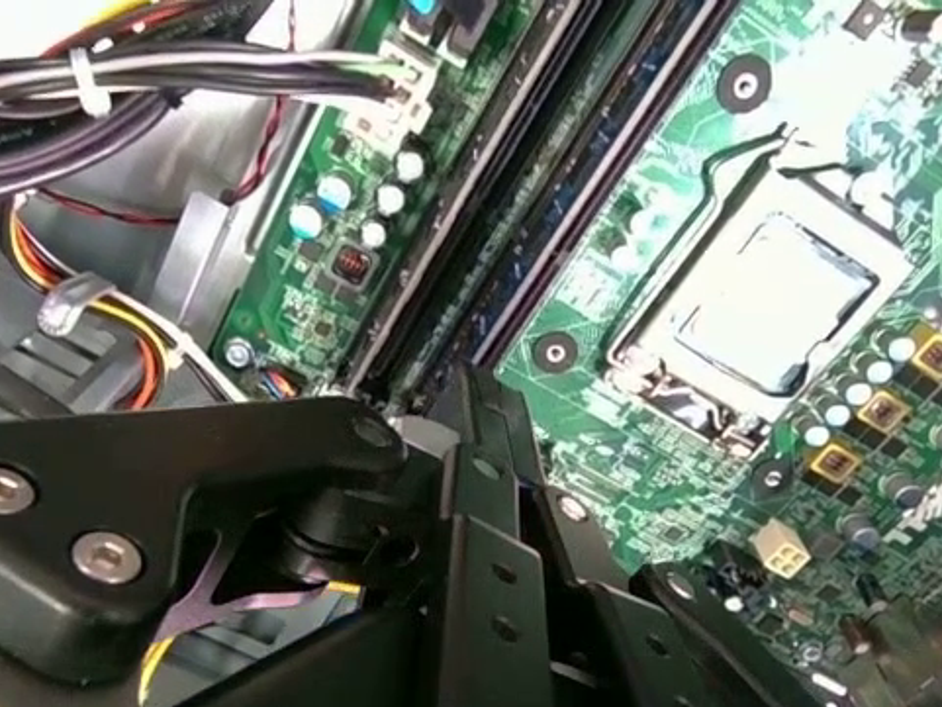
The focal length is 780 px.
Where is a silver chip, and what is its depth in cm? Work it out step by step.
Position in the image: (772, 296)
Edges: (724, 368), (825, 244)
Size in pixels = sqrt((825 - 724)^2 + (368 - 244)^2) = 160 px
True size: about 3.7 cm
Distance from the camera = focal length * true size / size in pixels = 780 * 3.7 / 160 = 18.0 cm
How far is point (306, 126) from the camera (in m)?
0.188
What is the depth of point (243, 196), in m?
0.200
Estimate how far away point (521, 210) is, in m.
0.185
